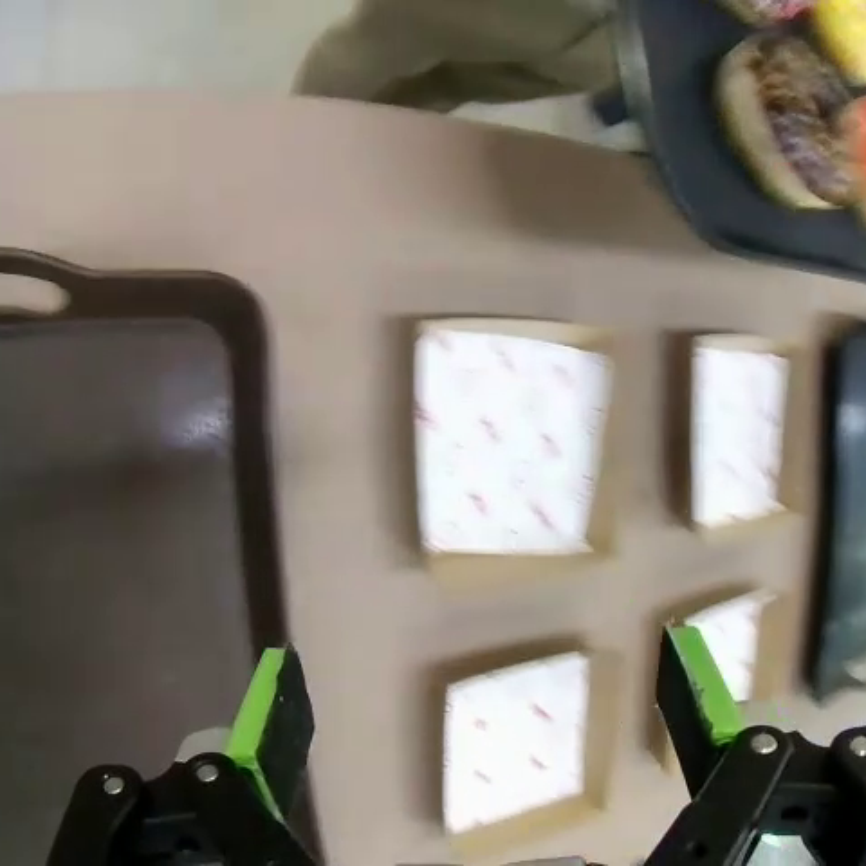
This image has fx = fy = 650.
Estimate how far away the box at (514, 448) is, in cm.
40.8
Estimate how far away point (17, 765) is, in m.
0.259
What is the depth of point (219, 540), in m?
0.313
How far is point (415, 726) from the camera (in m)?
0.387
